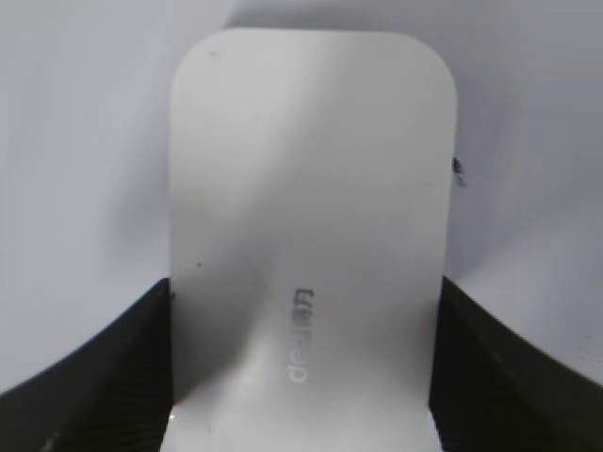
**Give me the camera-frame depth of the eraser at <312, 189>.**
~9.8 cm

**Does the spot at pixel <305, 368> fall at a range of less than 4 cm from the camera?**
no

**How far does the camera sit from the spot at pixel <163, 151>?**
~13.8 cm

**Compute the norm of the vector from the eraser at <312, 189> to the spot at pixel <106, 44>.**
~7.9 cm

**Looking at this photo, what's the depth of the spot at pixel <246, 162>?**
~9.8 cm

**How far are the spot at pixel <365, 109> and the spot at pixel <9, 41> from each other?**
~10.6 cm

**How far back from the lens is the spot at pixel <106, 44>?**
~13.1 cm

